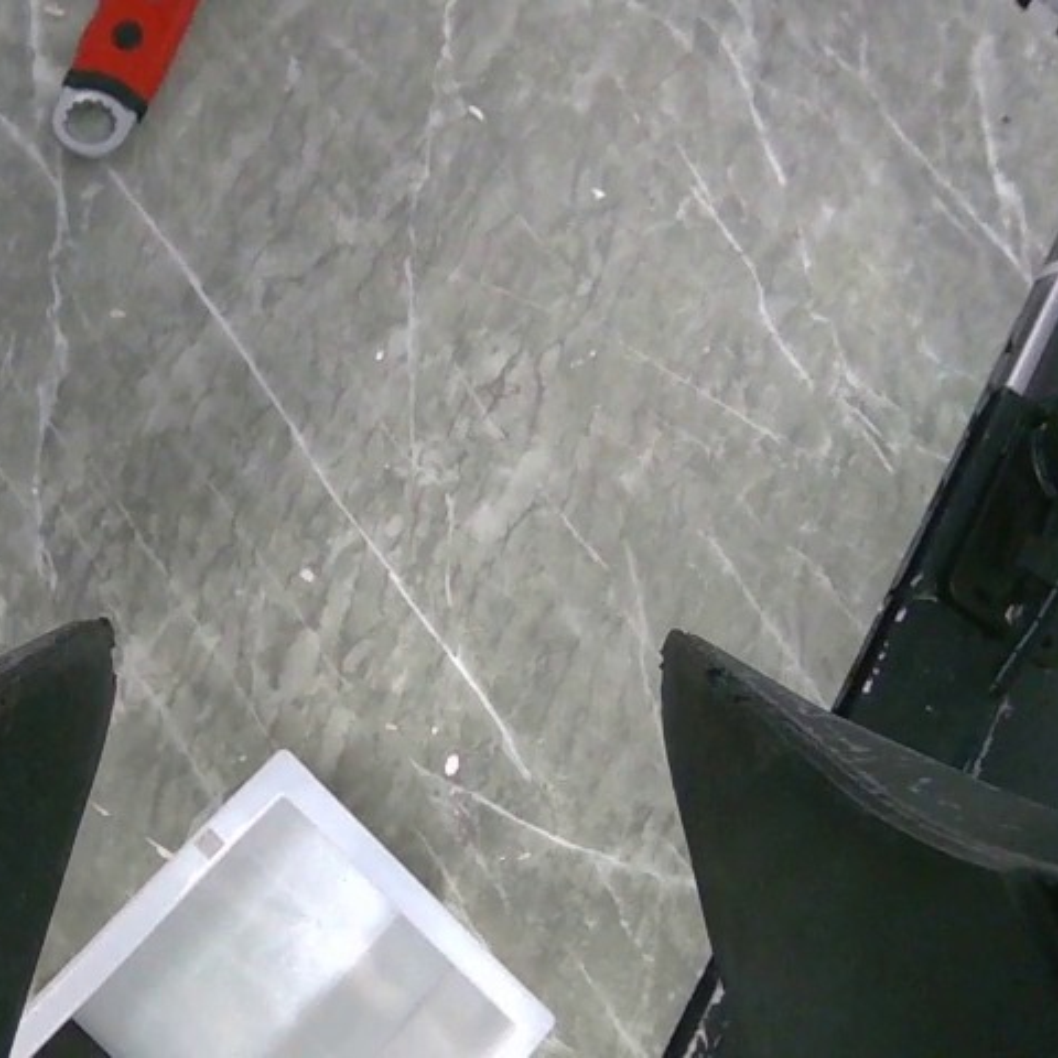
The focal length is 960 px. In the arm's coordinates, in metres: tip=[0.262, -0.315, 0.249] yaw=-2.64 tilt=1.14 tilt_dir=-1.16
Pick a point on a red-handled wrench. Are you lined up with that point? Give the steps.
Red-handled wrench: at (117, 54)
Going straight down, the gripper lands at: (289, 722)
Gap right in the picture ≈ -0.086 m
Gap up in the picture ≈ 0.268 m
Picture right, in the arm's axes = (cos(yaw), sin(yaw)) = (cos(-2.64), sin(-2.64)) = (-0.877, -0.481)
Picture up, in the arm's axes = (-sin(yaw), cos(yaw)) = (0.481, -0.877)
Move = gap right · picture right + gap up · picture up = -0.086 · (-0.877, -0.481) + 0.268 · (0.481, -0.877) = (0.204, -0.194) m
New position = tip + move = (0.262, -0.315) + (0.204, -0.194) = (0.466, -0.509) m
Length of the move = √(0.204² + (-0.194)²) = 0.282 m
Lined up (within 0.02 m)? 0.282 ≥ 0.02, so no
